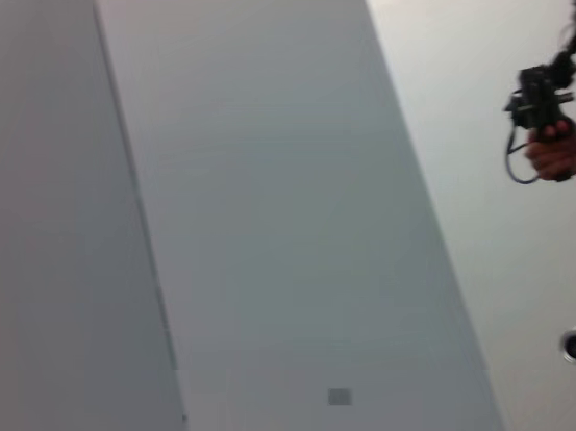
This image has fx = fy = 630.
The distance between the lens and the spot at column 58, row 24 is 0.87 metres.
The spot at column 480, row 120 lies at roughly 2.49 metres from the camera.
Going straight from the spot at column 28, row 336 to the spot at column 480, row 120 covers 2.17 metres.
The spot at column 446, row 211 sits 2.51 metres from the camera.
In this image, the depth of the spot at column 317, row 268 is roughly 0.88 metres.
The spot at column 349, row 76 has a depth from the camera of 0.94 metres.
